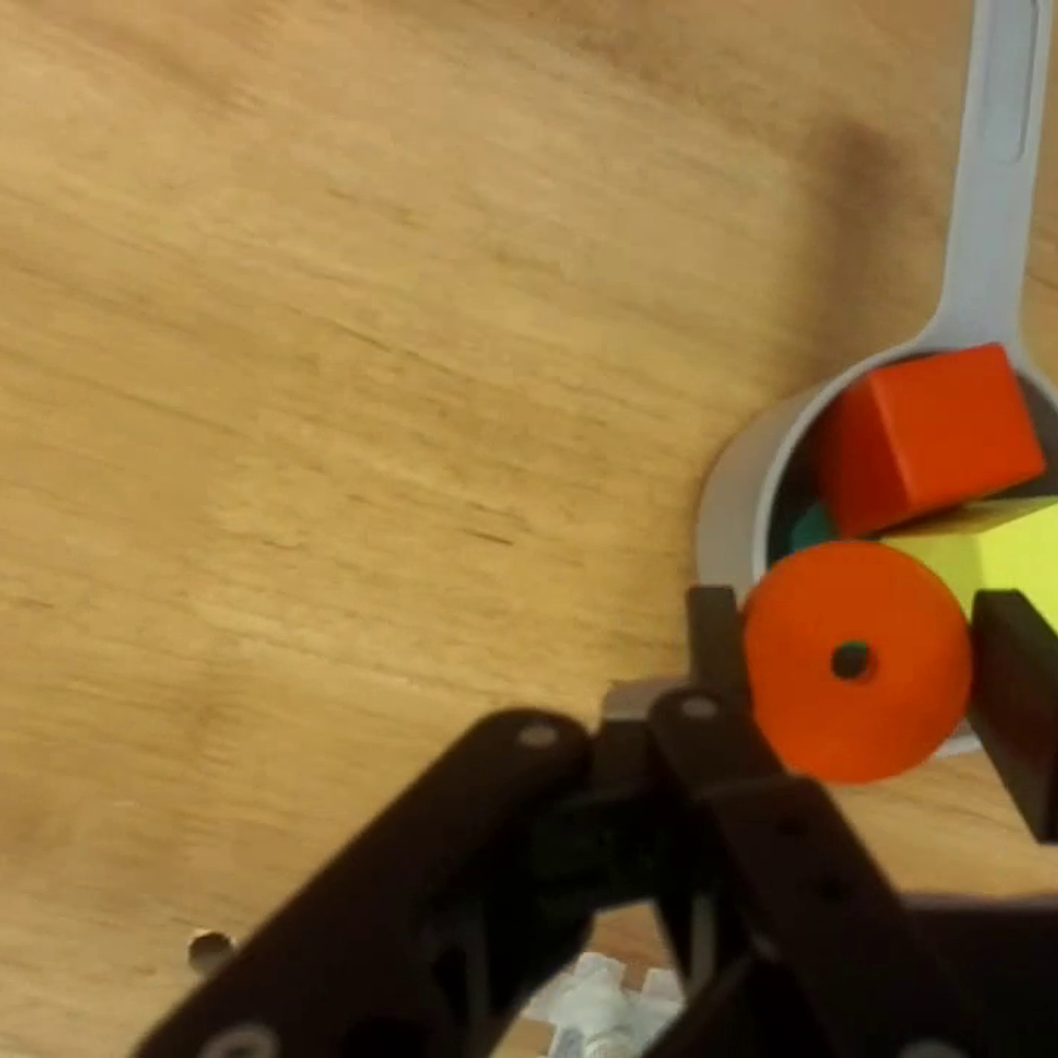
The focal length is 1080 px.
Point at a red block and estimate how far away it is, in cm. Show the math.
Pixel: (955, 428)
Edge pixels: (816, 474), (1025, 398)
Size in pixels = sqrt((1025 - 816)^2 + (474 - 398)^2) = 222 px
True size ≈ 4.5 cm
Distance from the camera = focal length * true size / size in pixels = 1080 * 4.5 / 222 = 21.9 cm
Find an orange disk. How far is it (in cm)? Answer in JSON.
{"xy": [845, 728], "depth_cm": 16.4}
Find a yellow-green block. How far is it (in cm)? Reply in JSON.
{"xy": [1036, 565], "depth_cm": 22.1}
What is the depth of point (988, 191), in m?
0.227
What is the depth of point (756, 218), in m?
0.273
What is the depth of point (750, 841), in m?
0.095
